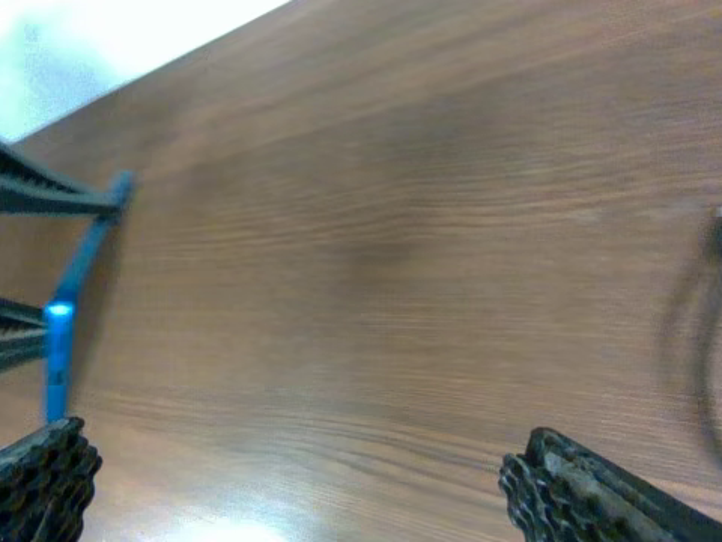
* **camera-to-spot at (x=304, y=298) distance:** 0.391 meters
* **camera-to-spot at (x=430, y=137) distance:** 0.357 meters
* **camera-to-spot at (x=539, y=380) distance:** 0.289 meters
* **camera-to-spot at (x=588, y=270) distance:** 0.287 meters
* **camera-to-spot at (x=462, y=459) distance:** 0.303 meters
